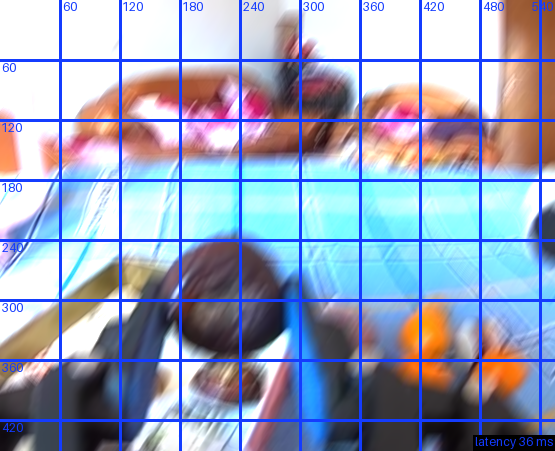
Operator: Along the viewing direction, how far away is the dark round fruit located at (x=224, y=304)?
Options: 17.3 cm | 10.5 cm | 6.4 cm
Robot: 10.5 cm
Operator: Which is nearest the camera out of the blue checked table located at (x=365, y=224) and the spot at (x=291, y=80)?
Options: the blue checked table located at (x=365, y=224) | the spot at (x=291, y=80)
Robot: the blue checked table located at (x=365, y=224)
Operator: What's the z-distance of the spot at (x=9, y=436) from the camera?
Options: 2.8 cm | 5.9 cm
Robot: 5.9 cm
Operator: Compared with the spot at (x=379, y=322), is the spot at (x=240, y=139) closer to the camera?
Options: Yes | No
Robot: No
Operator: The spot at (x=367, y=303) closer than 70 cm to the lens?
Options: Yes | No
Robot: Yes
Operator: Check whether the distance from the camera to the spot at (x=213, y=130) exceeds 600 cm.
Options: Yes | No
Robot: No
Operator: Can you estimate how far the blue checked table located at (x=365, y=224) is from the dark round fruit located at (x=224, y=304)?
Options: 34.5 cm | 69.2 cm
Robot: 34.5 cm
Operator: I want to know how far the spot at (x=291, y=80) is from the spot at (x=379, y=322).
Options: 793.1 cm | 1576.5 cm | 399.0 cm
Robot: 399.0 cm
